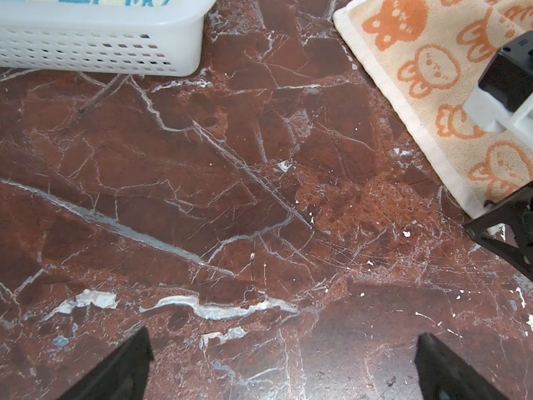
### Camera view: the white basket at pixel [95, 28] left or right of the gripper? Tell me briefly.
For the white basket, it's left.

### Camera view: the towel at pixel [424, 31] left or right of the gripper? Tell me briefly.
For the towel at pixel [424, 31], it's right.

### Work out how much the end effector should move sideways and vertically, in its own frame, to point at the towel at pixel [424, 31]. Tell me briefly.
Shift 15.2 cm to the right and 10.3 cm up.

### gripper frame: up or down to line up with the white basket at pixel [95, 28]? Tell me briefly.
Shift up.

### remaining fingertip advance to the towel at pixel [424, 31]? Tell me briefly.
Approx. 26.0 cm.

